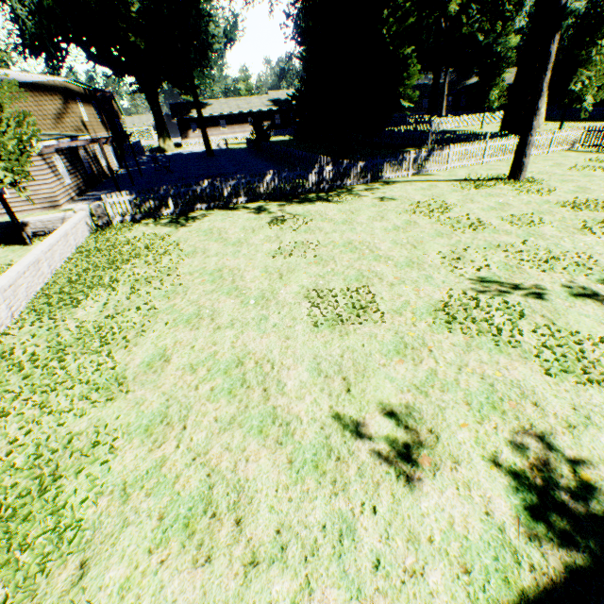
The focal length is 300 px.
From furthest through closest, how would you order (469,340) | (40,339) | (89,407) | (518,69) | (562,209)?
(518,69) > (562,209) > (40,339) > (469,340) > (89,407)

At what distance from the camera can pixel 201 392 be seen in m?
4.73

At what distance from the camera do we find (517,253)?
25.7 feet

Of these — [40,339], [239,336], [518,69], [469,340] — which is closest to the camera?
[469,340]

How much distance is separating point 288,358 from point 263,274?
134 inches

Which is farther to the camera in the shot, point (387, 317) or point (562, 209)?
point (562, 209)

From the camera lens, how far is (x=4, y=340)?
645cm

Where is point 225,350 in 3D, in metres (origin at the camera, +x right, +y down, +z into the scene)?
(-1.41, 0.89, 5.54)

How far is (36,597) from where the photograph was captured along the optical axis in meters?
2.79

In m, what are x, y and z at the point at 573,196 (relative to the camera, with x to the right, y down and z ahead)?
(10.24, -3.97, 11.40)

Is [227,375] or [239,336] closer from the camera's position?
[227,375]

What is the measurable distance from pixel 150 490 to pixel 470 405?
13.7 feet

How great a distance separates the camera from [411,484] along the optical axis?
3334 mm

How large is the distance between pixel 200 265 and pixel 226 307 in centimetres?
272

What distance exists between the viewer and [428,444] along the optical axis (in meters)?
3.70

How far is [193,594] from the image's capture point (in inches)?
107

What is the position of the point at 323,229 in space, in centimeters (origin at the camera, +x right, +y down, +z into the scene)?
(75, -255, 1065)

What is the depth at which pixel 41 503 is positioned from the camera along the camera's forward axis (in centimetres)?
344

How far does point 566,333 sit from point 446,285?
2261 millimetres

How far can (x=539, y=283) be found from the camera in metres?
6.54

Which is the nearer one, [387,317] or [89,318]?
[387,317]

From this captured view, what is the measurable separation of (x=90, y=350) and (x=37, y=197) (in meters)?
16.7

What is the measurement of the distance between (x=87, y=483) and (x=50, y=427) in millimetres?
1323
